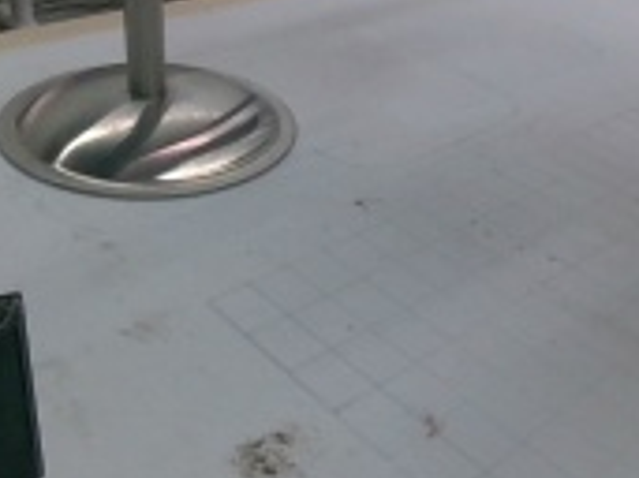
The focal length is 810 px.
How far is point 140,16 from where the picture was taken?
1.288 ft

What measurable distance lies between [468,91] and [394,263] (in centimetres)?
19.8

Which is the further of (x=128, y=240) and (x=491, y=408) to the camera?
(x=128, y=240)

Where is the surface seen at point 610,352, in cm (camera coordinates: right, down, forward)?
(11.1, 4.3, 30.4)

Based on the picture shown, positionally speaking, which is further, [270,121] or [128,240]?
[270,121]

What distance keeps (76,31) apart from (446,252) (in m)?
0.31

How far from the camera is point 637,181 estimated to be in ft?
1.38

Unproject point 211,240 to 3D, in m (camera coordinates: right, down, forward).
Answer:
(-0.046, 0.001, 0.343)

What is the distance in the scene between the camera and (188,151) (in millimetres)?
396

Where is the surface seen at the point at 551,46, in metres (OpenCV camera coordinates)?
(0.165, -0.136, 0.582)

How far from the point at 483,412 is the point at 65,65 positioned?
333 millimetres

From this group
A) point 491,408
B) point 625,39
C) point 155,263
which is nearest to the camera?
point 491,408

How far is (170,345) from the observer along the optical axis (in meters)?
0.29

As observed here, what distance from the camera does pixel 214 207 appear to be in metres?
0.37

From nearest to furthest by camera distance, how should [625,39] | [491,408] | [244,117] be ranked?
[491,408] < [244,117] < [625,39]

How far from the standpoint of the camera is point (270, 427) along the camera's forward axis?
0.847ft

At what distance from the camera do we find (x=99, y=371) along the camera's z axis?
0.27 m

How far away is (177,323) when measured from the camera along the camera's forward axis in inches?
11.70

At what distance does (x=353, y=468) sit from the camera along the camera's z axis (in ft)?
0.81

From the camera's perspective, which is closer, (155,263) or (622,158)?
(155,263)

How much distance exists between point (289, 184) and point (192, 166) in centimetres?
4.6

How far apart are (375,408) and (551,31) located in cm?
42.7

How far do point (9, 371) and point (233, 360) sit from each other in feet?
0.67
